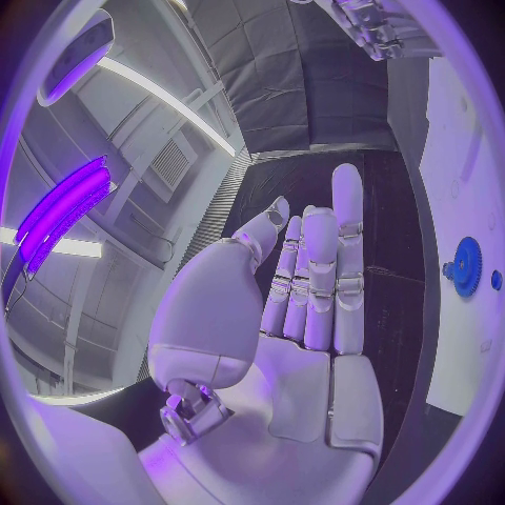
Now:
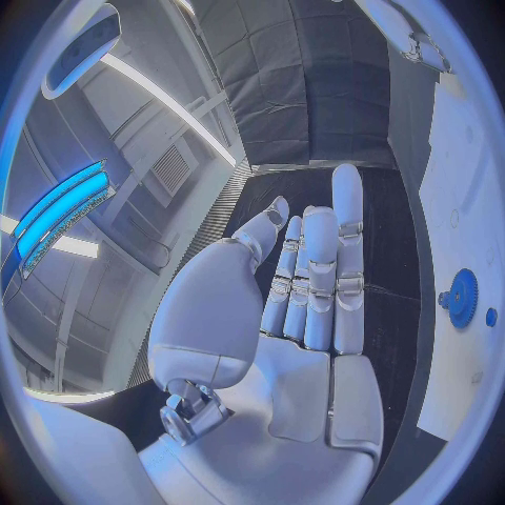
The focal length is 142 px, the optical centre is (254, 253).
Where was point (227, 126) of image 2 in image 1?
[225, 117]
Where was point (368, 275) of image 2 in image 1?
[372, 257]
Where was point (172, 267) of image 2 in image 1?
[175, 262]
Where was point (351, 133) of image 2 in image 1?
[351, 115]
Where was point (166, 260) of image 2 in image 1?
[170, 254]
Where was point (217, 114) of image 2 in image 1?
[214, 105]
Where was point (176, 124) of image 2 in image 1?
[173, 118]
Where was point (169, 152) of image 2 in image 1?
[168, 146]
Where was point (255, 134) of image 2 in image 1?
[253, 121]
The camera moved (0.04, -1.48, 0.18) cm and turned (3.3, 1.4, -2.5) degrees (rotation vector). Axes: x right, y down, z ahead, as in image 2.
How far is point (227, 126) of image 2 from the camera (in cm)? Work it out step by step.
Match in image 1: (225, 117)
Lens distortion: too large to triangulate
Estimated depth: about 240.5 cm
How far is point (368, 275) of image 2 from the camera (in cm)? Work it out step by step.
Match in image 1: (372, 257)
Lens distortion: too large to triangulate
Estimated depth: about 65.6 cm
